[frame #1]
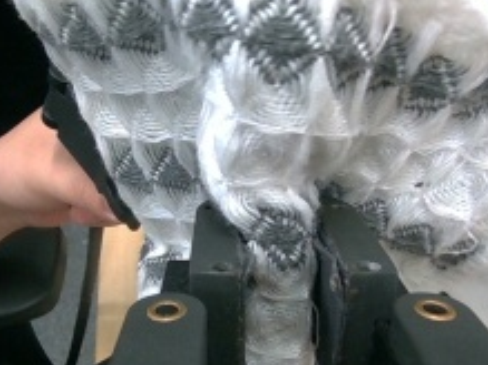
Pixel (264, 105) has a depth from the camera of 0.075 m.
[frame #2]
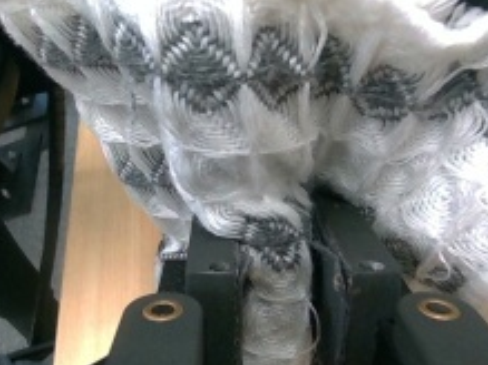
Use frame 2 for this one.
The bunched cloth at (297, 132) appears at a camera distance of 0.080 m.
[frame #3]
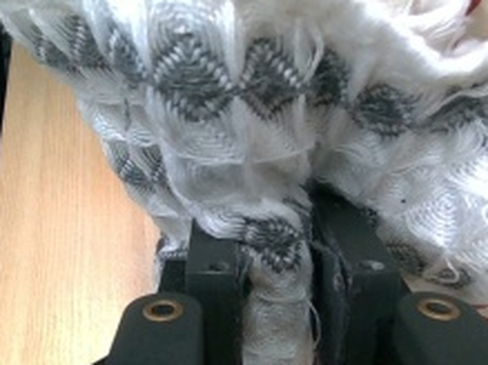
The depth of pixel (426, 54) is 0.073 m.
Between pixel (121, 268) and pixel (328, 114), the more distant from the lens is pixel (121, 268).
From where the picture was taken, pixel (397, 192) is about 0.088 m away.
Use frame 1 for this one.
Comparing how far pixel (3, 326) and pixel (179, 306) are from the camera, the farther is pixel (3, 326).
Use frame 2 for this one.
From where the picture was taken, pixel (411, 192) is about 0.091 m away.
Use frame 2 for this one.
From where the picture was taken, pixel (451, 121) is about 0.083 m away.
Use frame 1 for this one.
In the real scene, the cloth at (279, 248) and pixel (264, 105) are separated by 0.026 m, point to point.
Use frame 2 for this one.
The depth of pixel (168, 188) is 0.094 m.
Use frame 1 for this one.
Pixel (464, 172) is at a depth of 0.087 m.
